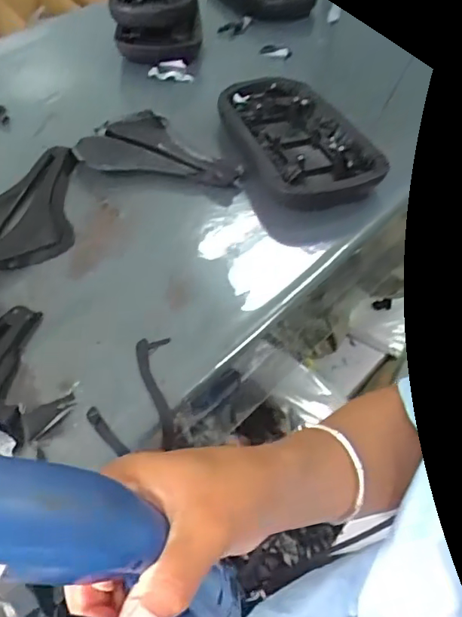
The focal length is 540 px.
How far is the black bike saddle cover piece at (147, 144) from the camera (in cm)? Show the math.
Edges: (73, 147), (242, 171)
True size ≈ 23.3 cm
Size in pixels = √((242 − 73)² + (171 − 147)²) = 171 px
Depth = focal length × true size / size in pixels = 540 × 23.3 / 171 = 73.6 cm
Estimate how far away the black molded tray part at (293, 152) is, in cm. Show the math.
Edges: (235, 83), (353, 202)
True size ≈ 22.5 cm
Size in pixels = √((353 − 235)² + (202 − 83)²) = 168 px
Depth = focal length × true size / size in pixels = 540 × 22.5 / 168 = 72.3 cm
